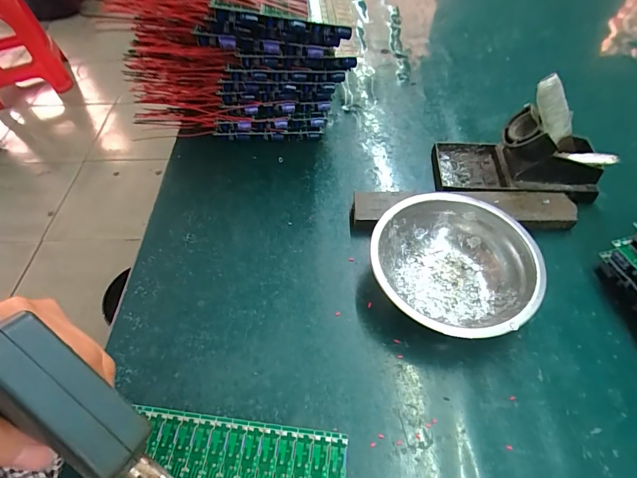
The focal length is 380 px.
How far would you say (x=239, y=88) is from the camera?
38.4 centimetres

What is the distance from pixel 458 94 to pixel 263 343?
0.40 meters

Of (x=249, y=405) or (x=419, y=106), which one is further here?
(x=419, y=106)

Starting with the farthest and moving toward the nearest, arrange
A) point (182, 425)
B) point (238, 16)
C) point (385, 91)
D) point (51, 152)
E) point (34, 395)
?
point (51, 152), point (385, 91), point (238, 16), point (182, 425), point (34, 395)

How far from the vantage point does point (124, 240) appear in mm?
1181

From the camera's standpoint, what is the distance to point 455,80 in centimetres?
51.0

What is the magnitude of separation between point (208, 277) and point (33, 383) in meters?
0.18

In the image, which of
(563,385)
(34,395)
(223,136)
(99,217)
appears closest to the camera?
(34,395)

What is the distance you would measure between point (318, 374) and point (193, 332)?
0.10 m

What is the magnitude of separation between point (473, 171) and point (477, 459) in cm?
26.6

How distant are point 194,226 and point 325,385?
0.627 ft

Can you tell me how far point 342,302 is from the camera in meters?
0.31

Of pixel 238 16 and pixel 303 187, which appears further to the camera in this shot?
pixel 303 187

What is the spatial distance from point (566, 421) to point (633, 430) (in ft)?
0.14

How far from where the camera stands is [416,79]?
50.1cm

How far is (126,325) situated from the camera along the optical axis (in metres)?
0.30

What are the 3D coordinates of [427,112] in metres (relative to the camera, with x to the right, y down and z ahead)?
(0.133, -0.153, 0.455)

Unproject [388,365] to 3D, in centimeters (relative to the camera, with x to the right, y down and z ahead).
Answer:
(5.3, 9.4, 28.0)

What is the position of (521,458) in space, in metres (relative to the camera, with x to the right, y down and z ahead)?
(0.131, 0.142, 0.243)

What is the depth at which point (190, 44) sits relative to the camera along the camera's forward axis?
35.5 cm

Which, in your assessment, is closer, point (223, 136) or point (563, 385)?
point (563, 385)

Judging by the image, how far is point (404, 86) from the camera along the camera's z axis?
1.624ft

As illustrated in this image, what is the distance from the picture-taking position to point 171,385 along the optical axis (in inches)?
10.68
